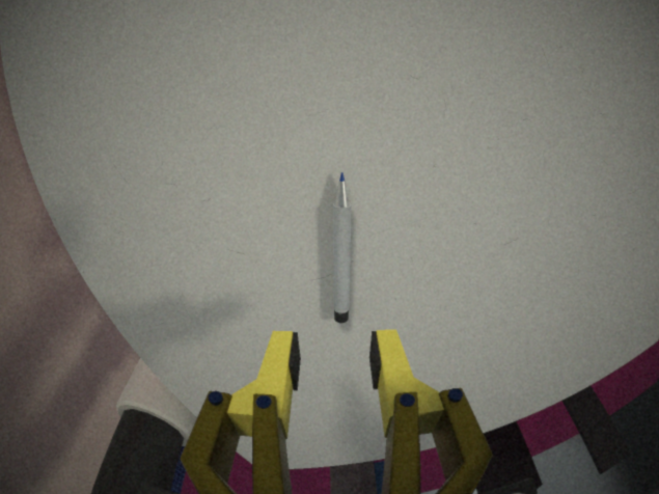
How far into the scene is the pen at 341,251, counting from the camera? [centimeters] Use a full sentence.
The pen at 341,251 is at a depth of 15 centimeters.
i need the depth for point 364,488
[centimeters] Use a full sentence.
From the lens, point 364,488 is about 139 centimeters away.
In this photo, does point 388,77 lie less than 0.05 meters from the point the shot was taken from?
nope
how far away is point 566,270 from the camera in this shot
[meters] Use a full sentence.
Seen from the camera, point 566,270 lies at a depth of 0.17 meters.
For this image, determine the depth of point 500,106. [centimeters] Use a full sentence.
Measured from the camera, point 500,106 is 12 centimeters away.
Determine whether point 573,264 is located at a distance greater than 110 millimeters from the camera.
yep
